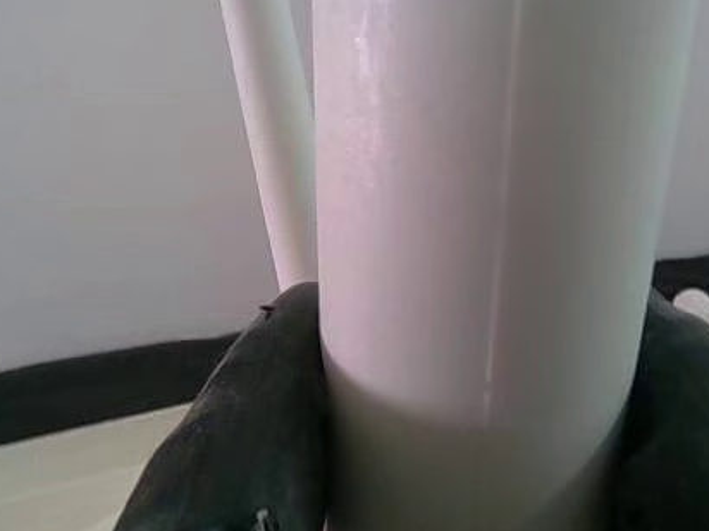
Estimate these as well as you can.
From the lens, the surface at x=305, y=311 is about three inches away.
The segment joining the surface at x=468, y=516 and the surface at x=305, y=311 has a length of one inch.
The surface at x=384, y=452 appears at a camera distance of three inches.
